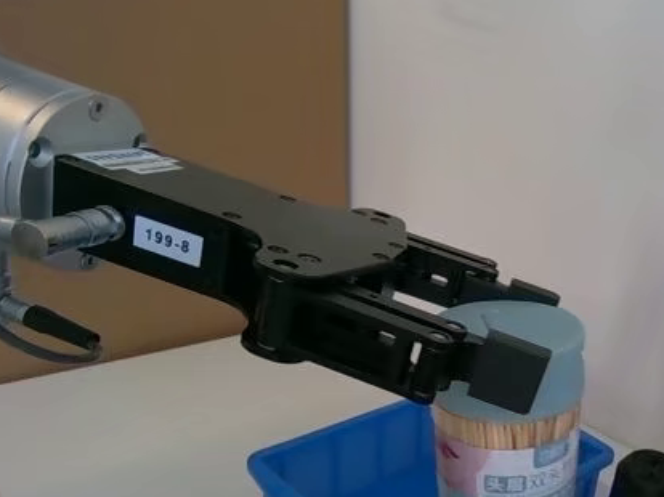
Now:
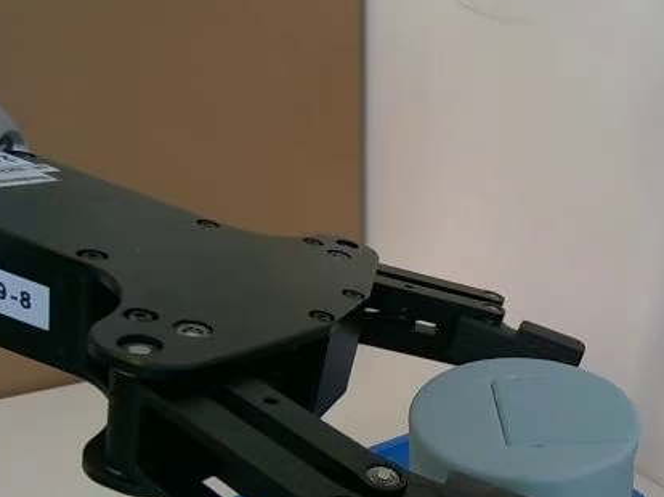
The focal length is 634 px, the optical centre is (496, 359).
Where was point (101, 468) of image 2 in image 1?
[255, 345]
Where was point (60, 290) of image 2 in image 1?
[210, 239]
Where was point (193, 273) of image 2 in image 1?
[293, 224]
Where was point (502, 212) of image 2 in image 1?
[481, 202]
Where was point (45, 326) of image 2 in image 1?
[197, 264]
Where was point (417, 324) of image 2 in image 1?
[432, 278]
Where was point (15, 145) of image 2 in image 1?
[141, 143]
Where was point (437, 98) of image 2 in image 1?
[419, 97]
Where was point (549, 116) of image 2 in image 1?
[523, 114]
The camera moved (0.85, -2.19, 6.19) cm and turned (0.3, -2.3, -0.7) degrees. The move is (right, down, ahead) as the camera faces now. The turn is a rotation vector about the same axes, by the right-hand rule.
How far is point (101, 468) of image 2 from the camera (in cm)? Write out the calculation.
Same point in image 1: (255, 345)
Lens distortion: small
Corrected for the turn = (255, 345) rotated by (-0.3, 2.3, 0.7) degrees = (284, 346)
Disparity in x = 284 − 101 = 183 px
Pixels from centre = 284 − 496 = -212 px
Depth = (focal length × move right − pixels from centre × move ahead) ÷ disparity = (634 × 0.85 − (-212) × 6.19) ÷ 183 = (538.9 − (-1312.28)) ÷ 183 = 1851.18 ÷ 183 = 10.1 cm
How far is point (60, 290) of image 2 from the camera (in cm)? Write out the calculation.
Same point in image 1: (210, 239)
Lens distortion: small
Corrected for the turn = (210, 239) rotated by (-0.3, 2.3, 0.7) degrees = (242, 241)
Disparity in x = 242 − 60 = 182 px
Pixels from centre = 242 − 496 = -254 px
Depth = (focal length × move right − pixels from centre × move ahead) ÷ disparity = (634 × 0.85 − (-254) × 6.19) ÷ 182 = (538.9 − (-1572.26)) ÷ 182 = 2111.16 ÷ 182 = 11.6 cm
